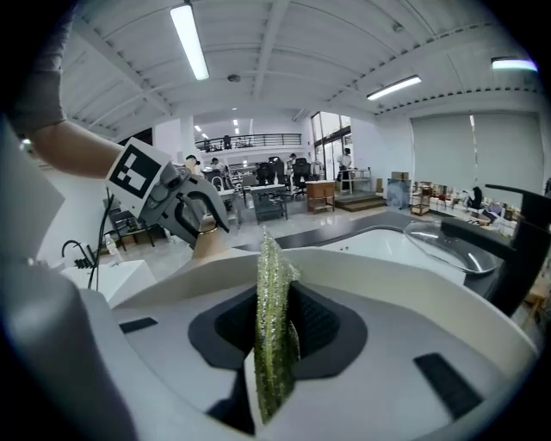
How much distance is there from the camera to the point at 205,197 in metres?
0.20

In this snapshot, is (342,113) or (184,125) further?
(342,113)

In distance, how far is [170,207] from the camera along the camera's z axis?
167 millimetres

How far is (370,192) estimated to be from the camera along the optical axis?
381.9 centimetres

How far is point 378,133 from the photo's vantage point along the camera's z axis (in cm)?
301.9

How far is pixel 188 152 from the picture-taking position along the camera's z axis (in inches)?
92.77

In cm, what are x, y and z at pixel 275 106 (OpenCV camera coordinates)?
(-7.7, -252.0, 238.1)

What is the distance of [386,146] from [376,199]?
5.418 feet

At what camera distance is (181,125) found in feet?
6.77

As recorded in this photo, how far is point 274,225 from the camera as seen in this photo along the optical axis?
2.66 metres

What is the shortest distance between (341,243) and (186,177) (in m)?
0.40

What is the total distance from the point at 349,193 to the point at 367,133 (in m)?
2.16

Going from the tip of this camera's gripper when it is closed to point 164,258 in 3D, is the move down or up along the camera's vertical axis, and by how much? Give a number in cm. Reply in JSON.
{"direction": "down", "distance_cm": 62.7}

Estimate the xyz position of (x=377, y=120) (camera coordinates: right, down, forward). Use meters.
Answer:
(3.032, -3.043, 2.846)

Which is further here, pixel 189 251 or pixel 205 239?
pixel 189 251

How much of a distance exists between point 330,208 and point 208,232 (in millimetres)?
3396

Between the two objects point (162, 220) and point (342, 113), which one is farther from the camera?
point (342, 113)

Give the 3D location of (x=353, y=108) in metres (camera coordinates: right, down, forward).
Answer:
(2.042, -3.038, 2.629)

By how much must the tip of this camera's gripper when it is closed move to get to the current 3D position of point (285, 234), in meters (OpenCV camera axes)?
(0.128, 0.217, 2.166)

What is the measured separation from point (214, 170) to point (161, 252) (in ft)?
6.48

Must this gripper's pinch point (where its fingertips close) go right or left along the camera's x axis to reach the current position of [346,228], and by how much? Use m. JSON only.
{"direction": "right", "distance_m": 0.242}

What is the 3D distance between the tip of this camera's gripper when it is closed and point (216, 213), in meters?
0.16

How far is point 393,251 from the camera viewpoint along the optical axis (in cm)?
30.0

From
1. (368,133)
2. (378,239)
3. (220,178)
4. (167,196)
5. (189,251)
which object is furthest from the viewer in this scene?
(368,133)

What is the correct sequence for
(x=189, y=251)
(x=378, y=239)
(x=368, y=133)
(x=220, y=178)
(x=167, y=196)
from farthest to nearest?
(x=368, y=133)
(x=220, y=178)
(x=189, y=251)
(x=378, y=239)
(x=167, y=196)

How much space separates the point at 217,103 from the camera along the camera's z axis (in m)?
2.07

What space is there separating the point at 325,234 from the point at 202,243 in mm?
349
